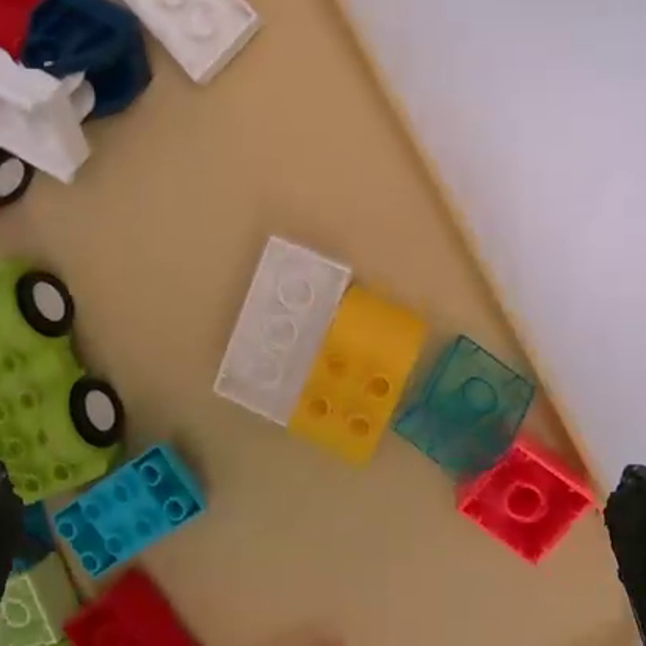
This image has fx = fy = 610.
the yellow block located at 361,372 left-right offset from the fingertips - Right by 0.018 m
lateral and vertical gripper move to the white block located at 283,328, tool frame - Left by 0.010 m, then down by 0.044 m
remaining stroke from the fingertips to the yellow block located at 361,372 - 0.104 m
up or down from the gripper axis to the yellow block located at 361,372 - Down
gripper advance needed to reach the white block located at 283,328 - 0.124 m
